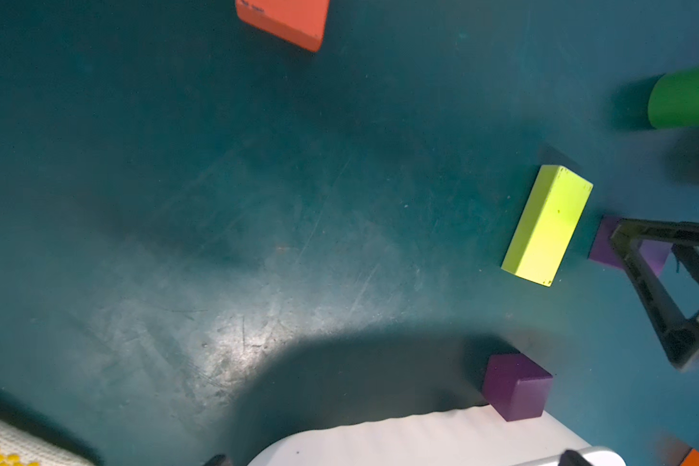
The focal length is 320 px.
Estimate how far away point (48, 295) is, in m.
0.126
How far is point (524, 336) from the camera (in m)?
0.223
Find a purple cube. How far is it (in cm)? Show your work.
Position in the image: (516, 383)
Edges: (505, 419), (526, 356)
Size in pixels = sqrt((526 - 505)^2 + (419 - 356)^2) = 66 px
Real size: about 4.1 cm
Distance = focal length * real size / size in pixels = 320 * 4.1 / 66 = 19.9 cm
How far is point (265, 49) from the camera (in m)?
0.126
